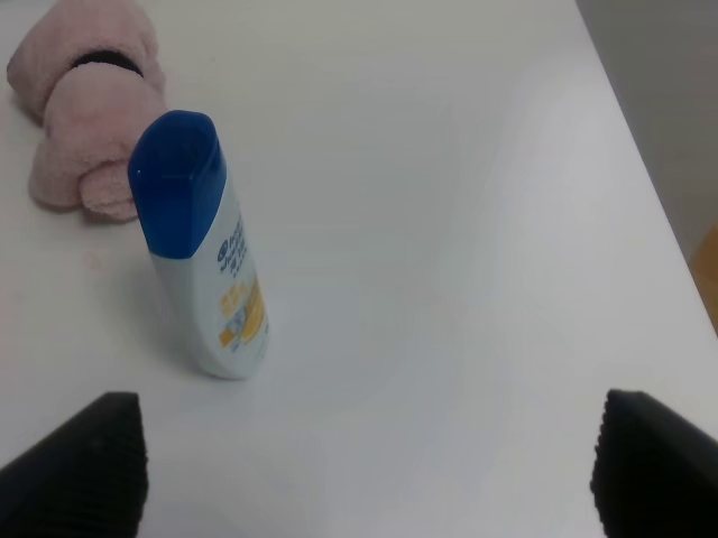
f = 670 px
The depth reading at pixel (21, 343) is 414 millimeters.
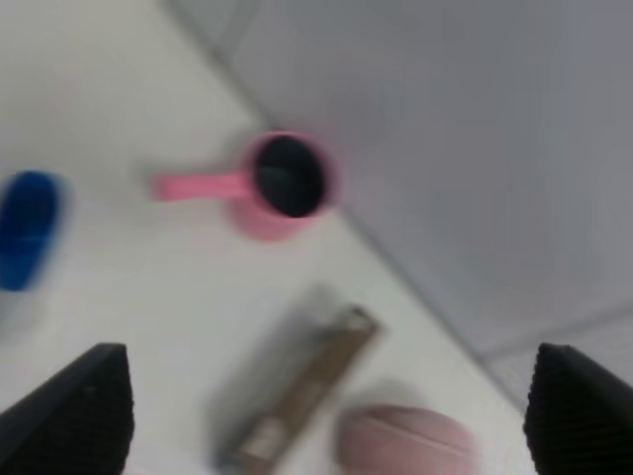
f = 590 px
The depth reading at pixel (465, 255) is 495 millimeters.
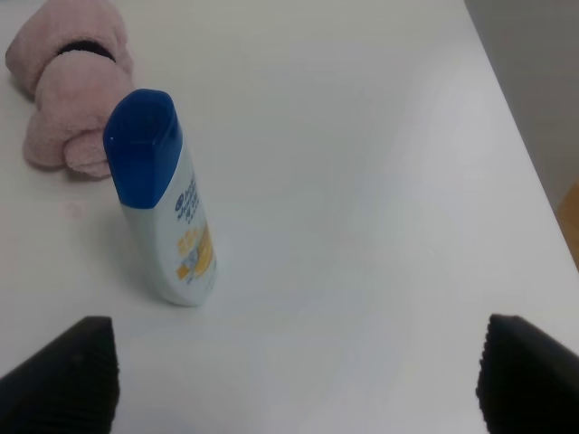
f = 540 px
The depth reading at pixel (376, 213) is 440 millimeters.
